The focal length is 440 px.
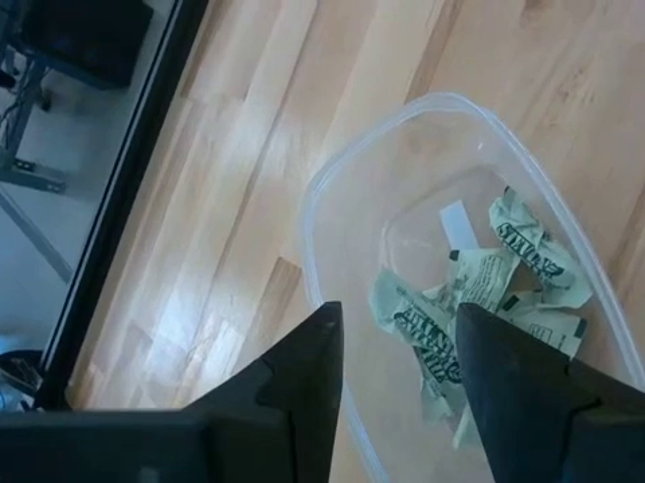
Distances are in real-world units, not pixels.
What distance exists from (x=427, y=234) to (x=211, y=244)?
0.159 meters

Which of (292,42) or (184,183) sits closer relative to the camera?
(292,42)

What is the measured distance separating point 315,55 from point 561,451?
260 mm

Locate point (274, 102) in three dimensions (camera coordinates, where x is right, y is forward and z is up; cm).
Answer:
(-3.0, 28.6, 9.0)

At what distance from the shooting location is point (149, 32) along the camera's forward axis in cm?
223.6

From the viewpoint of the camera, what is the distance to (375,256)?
8.45 inches

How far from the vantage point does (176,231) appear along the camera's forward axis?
1.080 feet

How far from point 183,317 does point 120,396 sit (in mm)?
90

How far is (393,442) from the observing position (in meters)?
0.191

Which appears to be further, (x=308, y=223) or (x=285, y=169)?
(x=285, y=169)

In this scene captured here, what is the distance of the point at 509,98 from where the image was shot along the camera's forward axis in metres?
0.185

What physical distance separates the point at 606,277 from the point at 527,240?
0.103 ft

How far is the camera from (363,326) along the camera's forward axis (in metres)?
0.212

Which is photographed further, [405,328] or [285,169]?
[285,169]

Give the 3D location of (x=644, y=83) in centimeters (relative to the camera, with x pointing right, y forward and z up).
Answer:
(12.1, 15.2, 5.9)

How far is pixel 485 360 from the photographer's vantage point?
0.274 feet

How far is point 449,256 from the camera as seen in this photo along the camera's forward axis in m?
0.181
